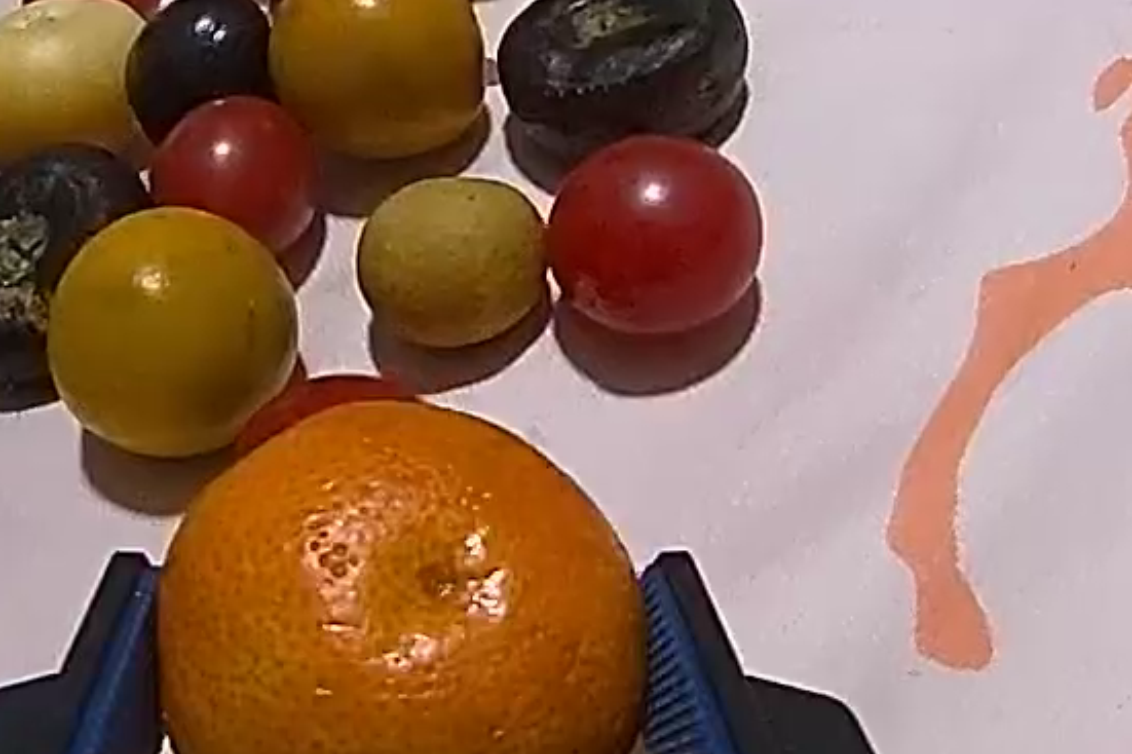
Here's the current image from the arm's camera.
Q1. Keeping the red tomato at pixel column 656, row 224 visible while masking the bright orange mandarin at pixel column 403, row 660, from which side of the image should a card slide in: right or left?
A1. left

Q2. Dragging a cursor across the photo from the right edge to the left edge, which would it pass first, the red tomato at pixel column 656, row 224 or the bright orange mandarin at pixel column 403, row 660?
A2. the red tomato

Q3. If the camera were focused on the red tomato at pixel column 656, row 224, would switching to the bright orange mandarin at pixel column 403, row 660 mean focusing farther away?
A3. no

